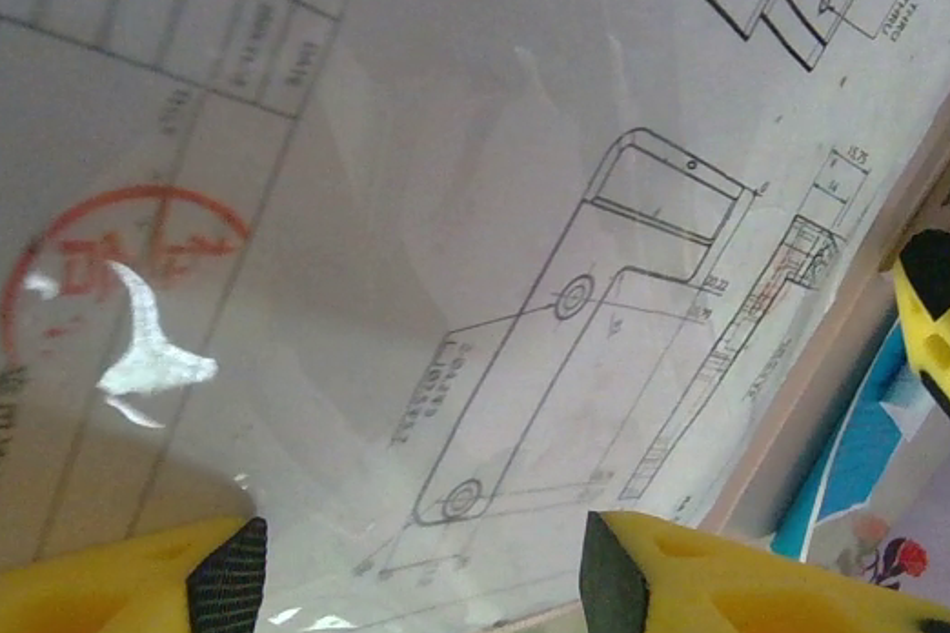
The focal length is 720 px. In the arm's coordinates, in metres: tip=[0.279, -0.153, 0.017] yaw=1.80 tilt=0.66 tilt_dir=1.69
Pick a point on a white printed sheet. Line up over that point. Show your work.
White printed sheet: pixel (372, 206)
Spot straight below the gripper: (383, 468)
Gap right in the image ≈ 0.000 m
Gap up in the image ≈ 0.041 m
Image right, in the arm's axes = (cos(yaw), sin(yaw)) = (cos(1.80), sin(1.80)) = (-0.227, 0.974)
Image up, in the arm's axes = (-sin(yaw), cos(yaw)) = (-0.974, -0.227)
Move = gap right · image right + gap up · image up = 0.000 · (-0.227, 0.974) + 0.041 · (-0.974, -0.227) = (-0.040, -0.009) m
New position = tip + move = (0.279, -0.153) + (-0.040, -0.009) = (0.239, -0.162) m
Length of the move = √((-0.040)² + (-0.009)²) = 0.041 m
Lined up to begin with (within 0.02 m)? 0.041 ≥ 0.02, so no
